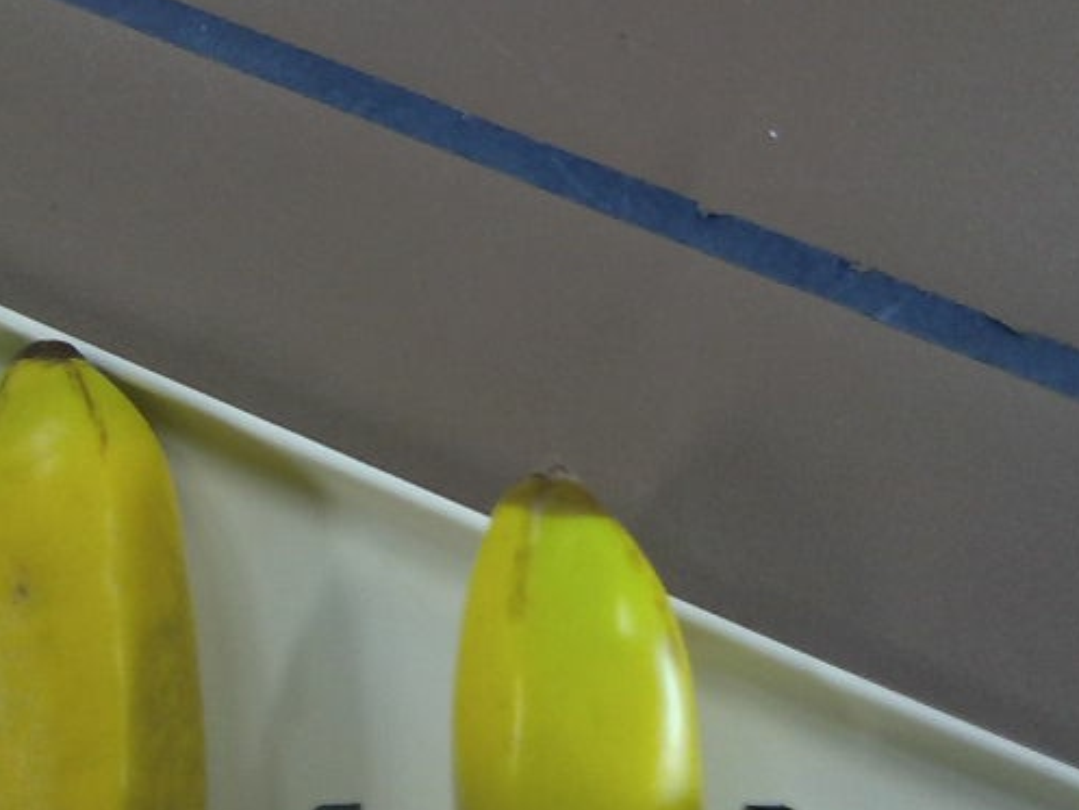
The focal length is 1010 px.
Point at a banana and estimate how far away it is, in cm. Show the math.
Location: (576, 717)
Edge pixels: (459, 649), (684, 649)
Size in pixels = 684 - 459 = 225 px
True size ≈ 3.3 cm
Depth = focal length × true size / size in pixels = 1010 × 3.3 / 225 = 14.8 cm
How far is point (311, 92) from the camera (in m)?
0.22
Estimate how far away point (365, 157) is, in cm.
21.3
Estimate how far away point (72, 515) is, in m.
0.16
